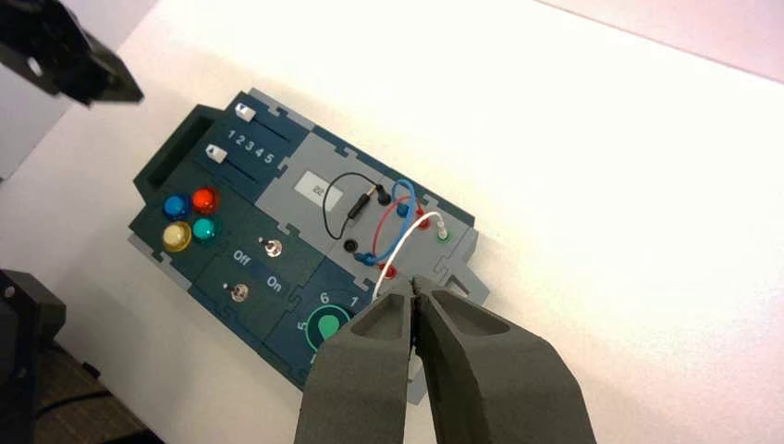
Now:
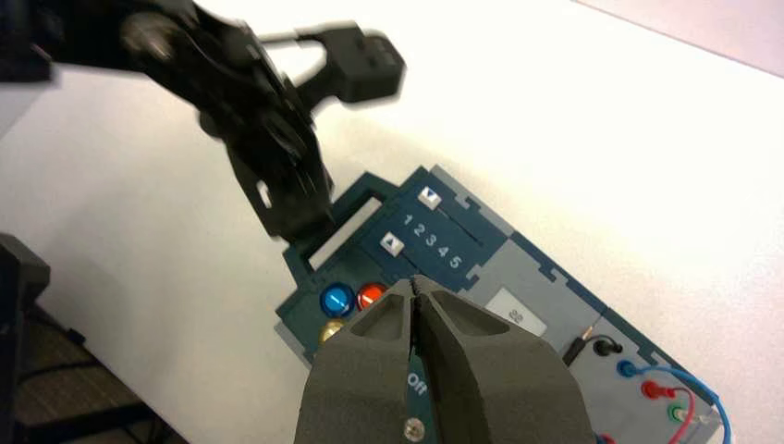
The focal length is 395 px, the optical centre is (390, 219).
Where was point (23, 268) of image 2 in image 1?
[41, 312]
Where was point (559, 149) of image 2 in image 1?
[575, 172]
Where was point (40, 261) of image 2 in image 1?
[54, 298]
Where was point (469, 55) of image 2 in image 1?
[479, 76]
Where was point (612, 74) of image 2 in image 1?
[628, 92]
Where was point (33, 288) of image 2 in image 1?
[49, 327]
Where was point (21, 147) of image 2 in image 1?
[35, 178]
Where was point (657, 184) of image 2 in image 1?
[679, 207]
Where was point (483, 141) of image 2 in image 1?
[497, 164]
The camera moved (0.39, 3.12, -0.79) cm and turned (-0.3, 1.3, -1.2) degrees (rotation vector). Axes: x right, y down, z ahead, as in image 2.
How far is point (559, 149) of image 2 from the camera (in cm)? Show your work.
Match in image 1: (575, 172)
Lens distortion: small
Without the rotation = (575, 172) rotated by (0.3, -1.3, 1.2) degrees = (565, 174)
Shift in y = 174 - 149 = 25 px
Pixels from centre = 174 - 219 = -45 px
Depth = (focal length * move down - pixels from centre * move ahead) / shift = (395 * 3.12 - (-45) * (-0.79)) / 25 = (1232.4 - 35.55) / 25 = 1196.85 / 25 = 47.9 cm
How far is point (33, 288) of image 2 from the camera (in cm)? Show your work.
Match in image 1: (49, 327)
Lens distortion: small
Without the rotation = (49, 327) rotated by (0.3, -1.3, 1.2) degrees = (31, 320)
Shift in y = 320 - 288 = 32 px
Pixels from centre = 320 - 219 = 101 px
Depth = (focal length * move down - pixels from centre * move ahead) / shift = (395 * 3.12 - 101 * (-0.79)) / 32 = (1232.4 - (-79.79)) / 32 = 1312.19 / 32 = 41.0 cm
